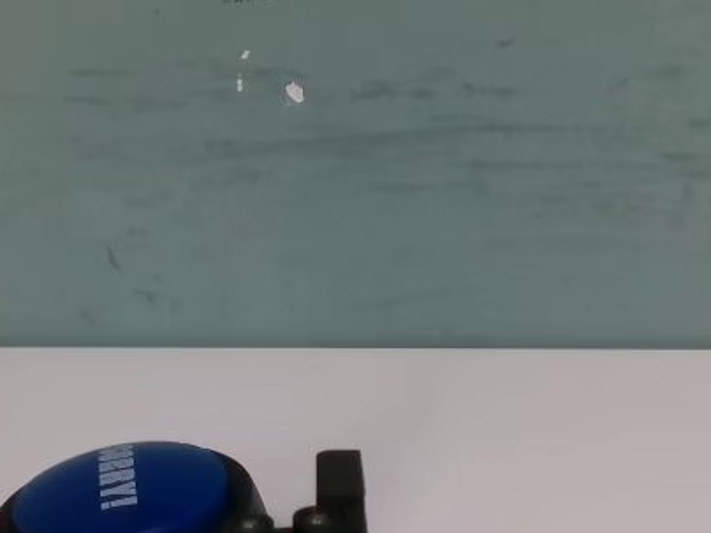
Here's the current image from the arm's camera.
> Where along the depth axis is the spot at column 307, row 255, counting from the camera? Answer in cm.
Around 51.1 cm.
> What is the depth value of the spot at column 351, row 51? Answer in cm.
Around 47.6 cm.
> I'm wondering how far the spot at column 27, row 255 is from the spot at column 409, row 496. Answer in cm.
Around 27.3 cm.
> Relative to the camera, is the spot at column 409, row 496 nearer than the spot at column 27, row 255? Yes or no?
Yes.
